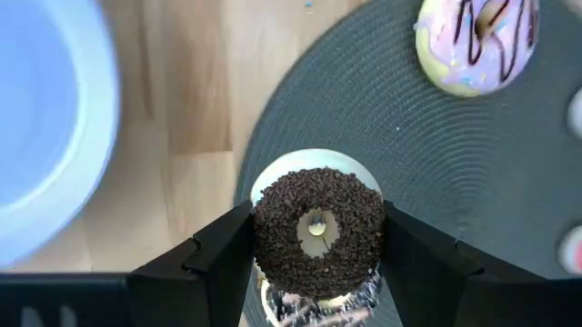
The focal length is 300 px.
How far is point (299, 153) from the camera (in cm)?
9.9
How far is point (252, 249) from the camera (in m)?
0.09
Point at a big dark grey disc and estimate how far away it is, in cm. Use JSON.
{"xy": [471, 160], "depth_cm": 23.1}
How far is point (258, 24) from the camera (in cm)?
18.2
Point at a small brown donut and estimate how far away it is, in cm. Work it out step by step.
Location: (320, 277)
Endpoints: (318, 168), (318, 298)
Apparent span = 298 - 168 = 130 px
Actual span ~ 4.0 cm
Distance from the camera = focal length * actual span / apparent span = 300 * 4.0 / 130 = 9.2 cm
